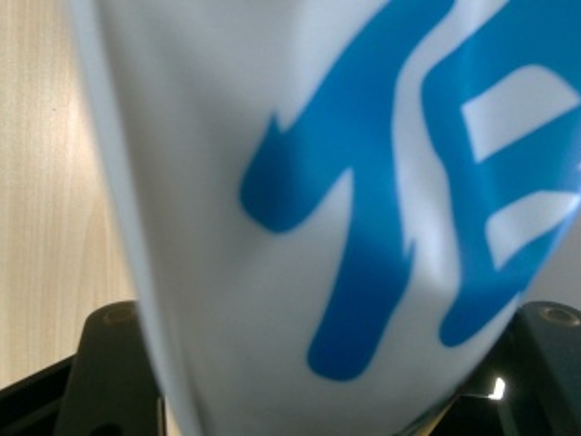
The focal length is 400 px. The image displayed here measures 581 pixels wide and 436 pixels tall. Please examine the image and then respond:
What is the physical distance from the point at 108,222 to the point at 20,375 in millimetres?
80

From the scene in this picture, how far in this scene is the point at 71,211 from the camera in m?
0.176

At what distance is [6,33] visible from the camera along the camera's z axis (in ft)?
0.432

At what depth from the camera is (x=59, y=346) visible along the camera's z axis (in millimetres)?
178

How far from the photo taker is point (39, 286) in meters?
0.161

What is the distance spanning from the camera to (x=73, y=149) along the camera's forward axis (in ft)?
0.563

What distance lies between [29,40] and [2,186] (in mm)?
55

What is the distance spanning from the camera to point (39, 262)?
0.160 m

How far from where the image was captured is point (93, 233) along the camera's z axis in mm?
194

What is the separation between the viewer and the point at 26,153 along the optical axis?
14.6 cm

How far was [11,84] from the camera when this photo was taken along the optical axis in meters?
0.136

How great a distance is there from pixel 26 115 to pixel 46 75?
0.019 m

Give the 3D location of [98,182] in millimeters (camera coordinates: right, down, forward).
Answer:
(-95, -18, 193)

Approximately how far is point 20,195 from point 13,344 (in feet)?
0.194

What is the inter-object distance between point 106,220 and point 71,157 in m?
0.042

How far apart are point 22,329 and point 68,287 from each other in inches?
1.09

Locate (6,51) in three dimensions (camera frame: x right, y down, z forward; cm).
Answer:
(-9.9, -5.8, 13.2)

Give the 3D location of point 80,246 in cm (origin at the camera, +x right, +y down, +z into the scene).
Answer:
(-10.1, 1.4, 18.5)
